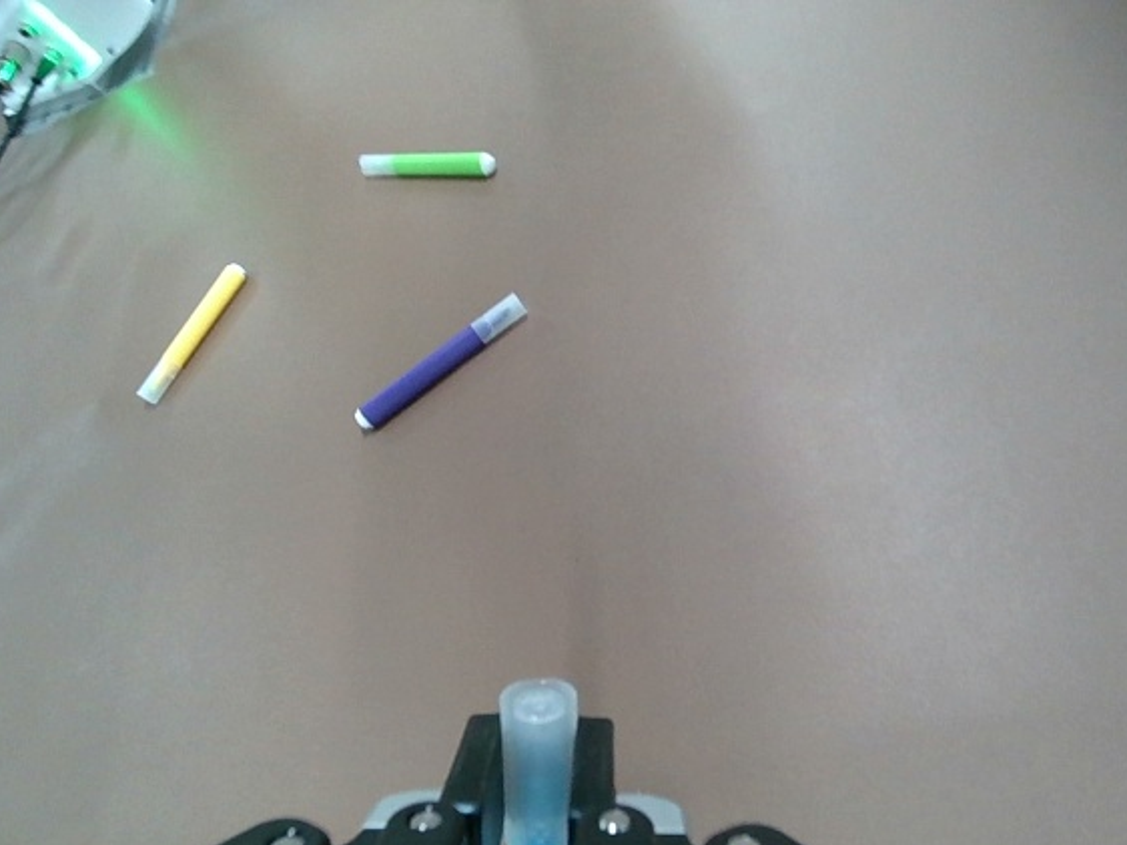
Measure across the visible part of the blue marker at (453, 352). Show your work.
Physical size ≈ 13.0 cm
Edge pixels: (361, 424), (520, 302)
Apparent size = sqrt((520 - 361)^2 + (424 - 302)^2) = 200 px
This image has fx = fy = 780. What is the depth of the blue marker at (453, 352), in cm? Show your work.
Distance = focal length * physical size / apparent size = 780 * 13.0 / 200 = 50.7 cm
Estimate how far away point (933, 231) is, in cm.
42.4
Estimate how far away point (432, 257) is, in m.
0.56
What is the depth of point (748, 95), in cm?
52.3
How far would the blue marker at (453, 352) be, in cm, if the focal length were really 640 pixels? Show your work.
Distance = focal length * physical size / apparent size = 640 * 13.0 / 200 = 41.6 cm
